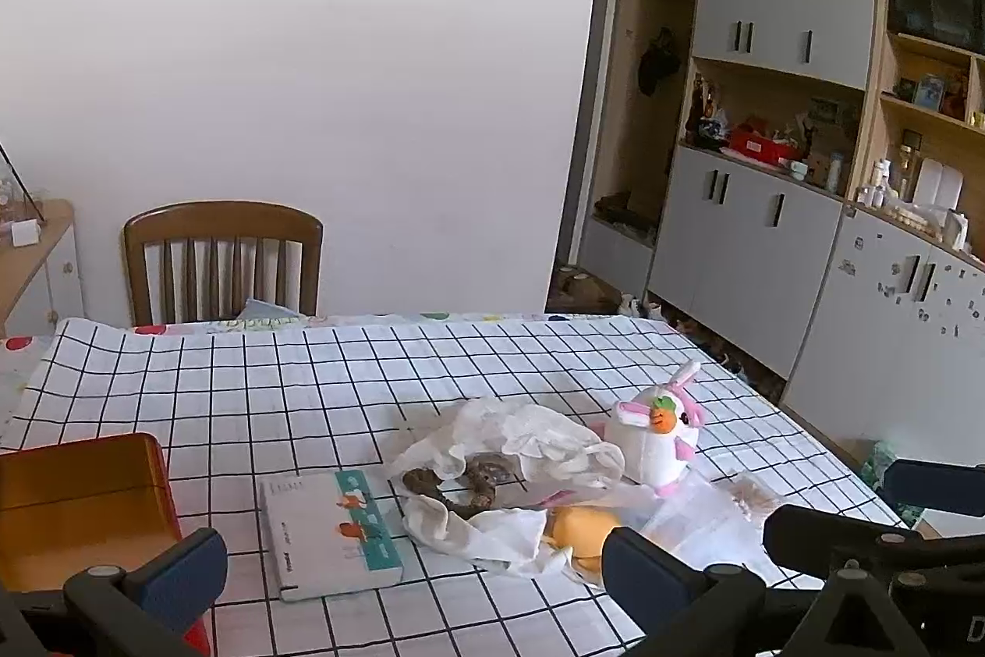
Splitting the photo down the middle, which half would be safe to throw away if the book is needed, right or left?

Right.

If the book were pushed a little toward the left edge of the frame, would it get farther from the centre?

Yes.

